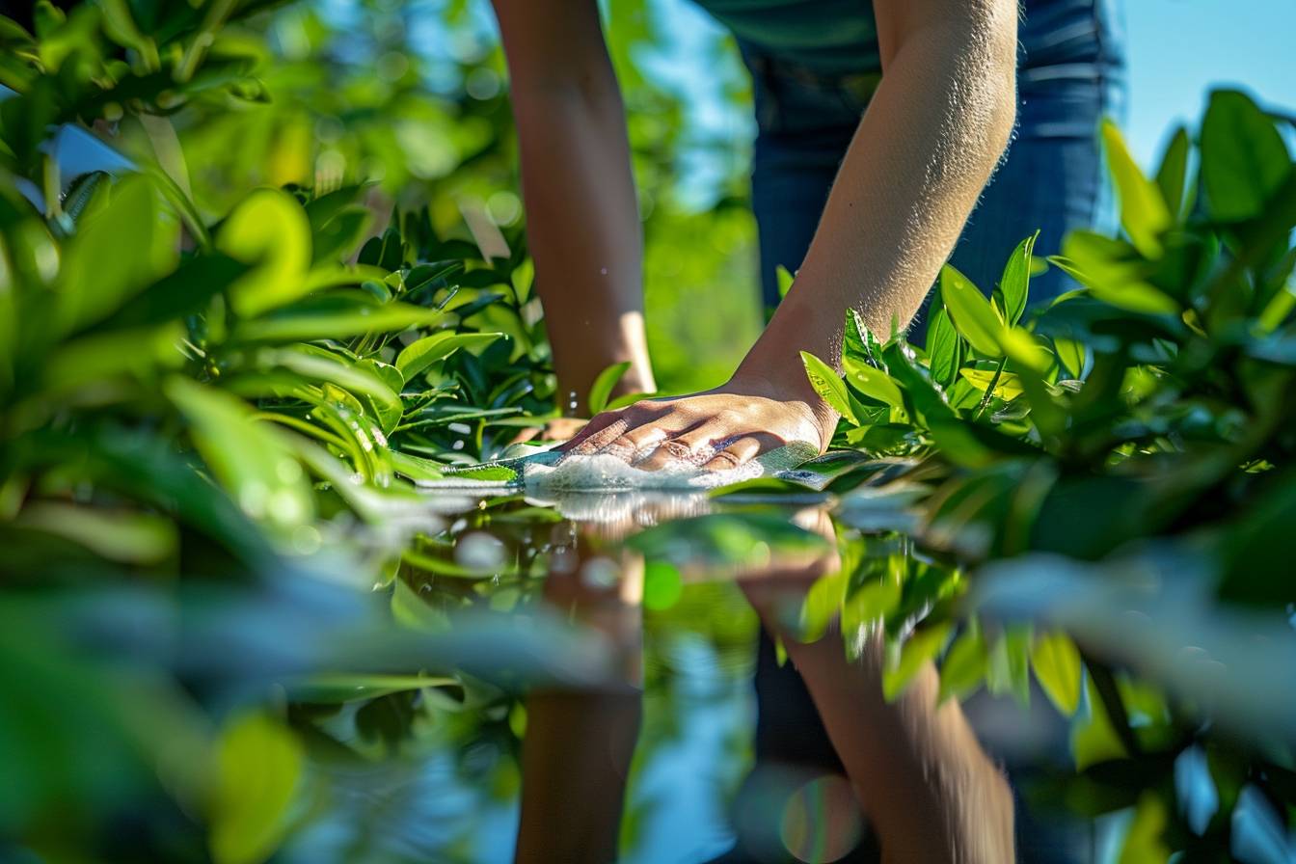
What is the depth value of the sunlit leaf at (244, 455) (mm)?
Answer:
617mm
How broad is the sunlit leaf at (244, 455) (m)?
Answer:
0.029m
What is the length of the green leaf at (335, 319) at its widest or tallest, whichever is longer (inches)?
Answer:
3.6in
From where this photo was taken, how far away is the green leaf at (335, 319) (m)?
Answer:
0.691m
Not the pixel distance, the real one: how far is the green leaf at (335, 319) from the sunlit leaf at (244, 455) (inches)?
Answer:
3.8in
